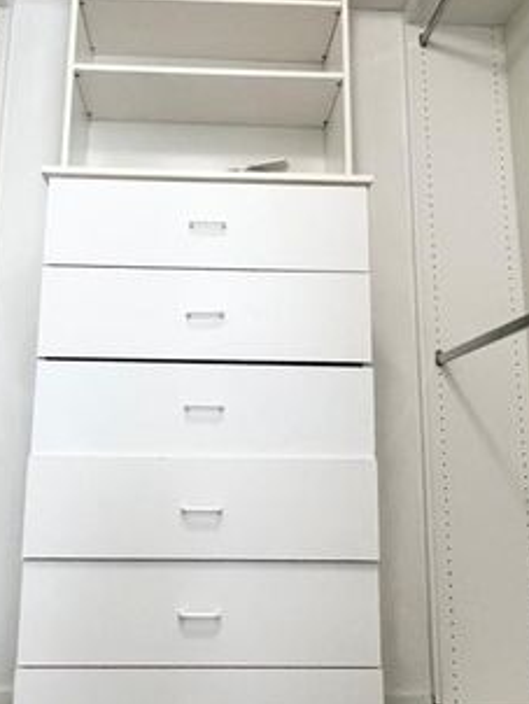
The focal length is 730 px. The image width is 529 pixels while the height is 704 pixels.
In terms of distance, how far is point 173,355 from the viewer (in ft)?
4.54

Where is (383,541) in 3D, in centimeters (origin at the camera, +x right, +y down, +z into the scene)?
(29, 46, 186)

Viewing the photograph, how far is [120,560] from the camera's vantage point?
131 cm

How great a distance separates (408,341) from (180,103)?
2.83ft

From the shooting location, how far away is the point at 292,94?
182cm

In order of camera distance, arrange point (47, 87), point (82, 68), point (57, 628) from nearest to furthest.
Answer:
point (57, 628)
point (82, 68)
point (47, 87)

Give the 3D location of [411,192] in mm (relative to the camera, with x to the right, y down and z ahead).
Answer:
(397, -445, 2004)

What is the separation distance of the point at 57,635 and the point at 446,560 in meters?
1.00

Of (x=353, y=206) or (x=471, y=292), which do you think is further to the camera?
(x=471, y=292)

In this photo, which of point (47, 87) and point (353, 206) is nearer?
point (353, 206)

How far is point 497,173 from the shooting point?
2.04 metres

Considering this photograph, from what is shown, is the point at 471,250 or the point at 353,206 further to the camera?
the point at 471,250

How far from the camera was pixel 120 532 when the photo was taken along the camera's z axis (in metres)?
1.32

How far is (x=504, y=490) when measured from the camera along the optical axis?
6.27 feet

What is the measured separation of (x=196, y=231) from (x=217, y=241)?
5cm

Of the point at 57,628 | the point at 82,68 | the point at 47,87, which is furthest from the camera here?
the point at 47,87

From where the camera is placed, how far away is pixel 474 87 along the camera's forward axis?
6.87ft

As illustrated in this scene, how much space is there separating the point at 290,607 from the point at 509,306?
1060 mm

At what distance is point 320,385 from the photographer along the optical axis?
1402 mm

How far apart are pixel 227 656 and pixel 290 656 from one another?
110 millimetres

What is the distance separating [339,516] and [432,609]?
66cm

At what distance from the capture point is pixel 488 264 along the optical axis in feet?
6.55

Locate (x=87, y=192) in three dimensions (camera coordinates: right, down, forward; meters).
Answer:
(-0.35, -0.32, 1.41)
